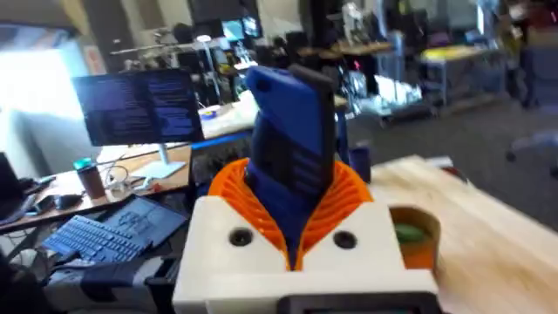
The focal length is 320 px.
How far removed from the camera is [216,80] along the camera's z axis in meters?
4.923

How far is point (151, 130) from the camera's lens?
5.774ft

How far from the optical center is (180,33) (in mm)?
4979

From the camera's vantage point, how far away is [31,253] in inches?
99.63

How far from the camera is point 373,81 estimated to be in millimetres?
4991

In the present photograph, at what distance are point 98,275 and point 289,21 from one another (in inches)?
210.63

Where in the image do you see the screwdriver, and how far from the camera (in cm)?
(292,149), 16.5 cm

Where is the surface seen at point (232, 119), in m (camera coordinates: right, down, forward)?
(-0.450, -0.291, 2.850)

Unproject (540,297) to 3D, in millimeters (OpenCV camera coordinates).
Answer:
(444, 251, 550)

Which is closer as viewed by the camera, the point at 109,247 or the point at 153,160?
the point at 109,247

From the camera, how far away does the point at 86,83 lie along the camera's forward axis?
1.691m

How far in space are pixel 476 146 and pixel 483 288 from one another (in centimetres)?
293.3

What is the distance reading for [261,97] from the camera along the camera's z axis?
0.532 feet

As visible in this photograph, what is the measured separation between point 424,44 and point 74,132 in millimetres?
4775

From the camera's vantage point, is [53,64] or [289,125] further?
[53,64]

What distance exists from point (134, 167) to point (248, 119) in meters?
1.103

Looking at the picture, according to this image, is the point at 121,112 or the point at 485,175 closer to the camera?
the point at 121,112

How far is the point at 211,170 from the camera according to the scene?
10.018 ft
